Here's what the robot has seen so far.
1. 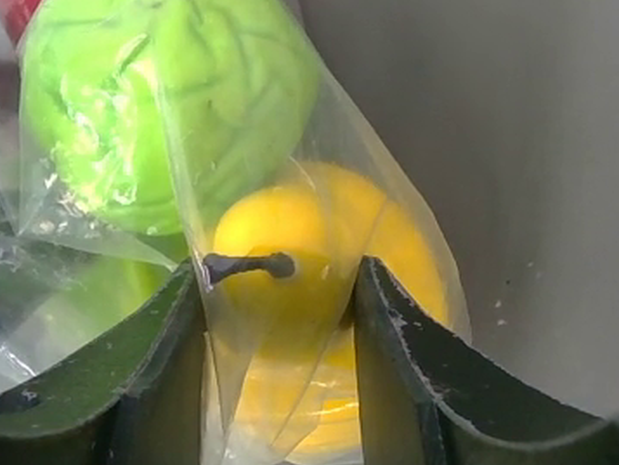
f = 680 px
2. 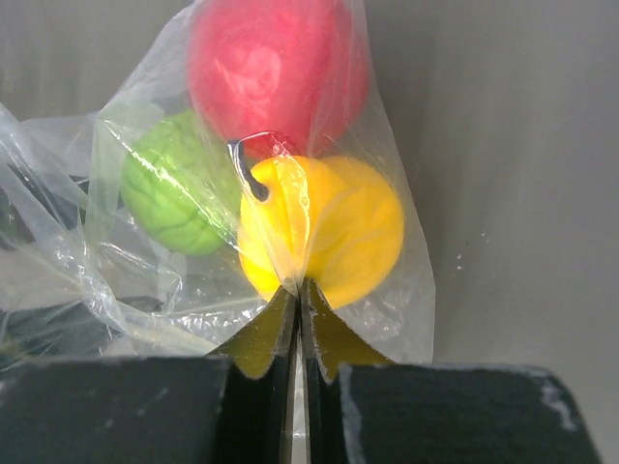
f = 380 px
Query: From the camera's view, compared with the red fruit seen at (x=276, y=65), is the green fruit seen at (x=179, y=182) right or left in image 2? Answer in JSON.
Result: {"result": "left"}
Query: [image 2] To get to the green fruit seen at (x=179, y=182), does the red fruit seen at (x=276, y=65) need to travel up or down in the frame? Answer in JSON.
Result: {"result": "down"}
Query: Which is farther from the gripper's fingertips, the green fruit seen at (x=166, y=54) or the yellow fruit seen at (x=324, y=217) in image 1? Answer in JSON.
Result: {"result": "green fruit"}
